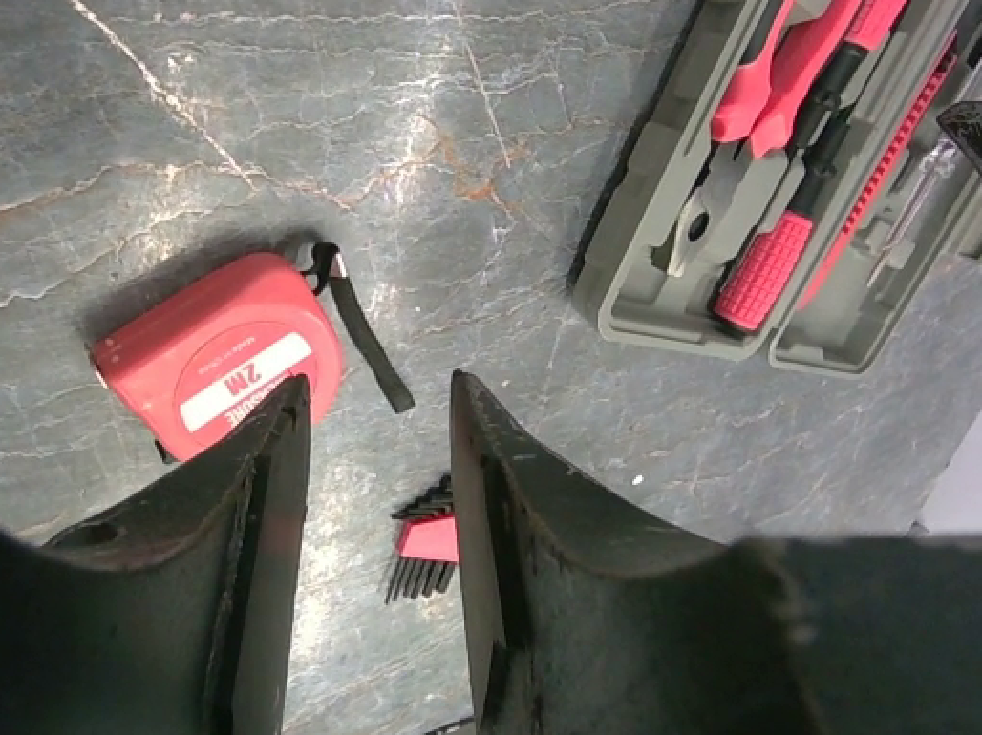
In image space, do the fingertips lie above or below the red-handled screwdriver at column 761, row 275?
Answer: below
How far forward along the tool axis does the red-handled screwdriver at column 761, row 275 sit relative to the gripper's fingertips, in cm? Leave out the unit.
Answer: 13.4
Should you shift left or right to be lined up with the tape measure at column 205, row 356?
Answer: left
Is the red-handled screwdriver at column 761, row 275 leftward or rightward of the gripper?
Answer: right
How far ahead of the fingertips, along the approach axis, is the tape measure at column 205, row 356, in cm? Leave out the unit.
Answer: 3.6
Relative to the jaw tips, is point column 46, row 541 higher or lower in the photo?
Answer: lower
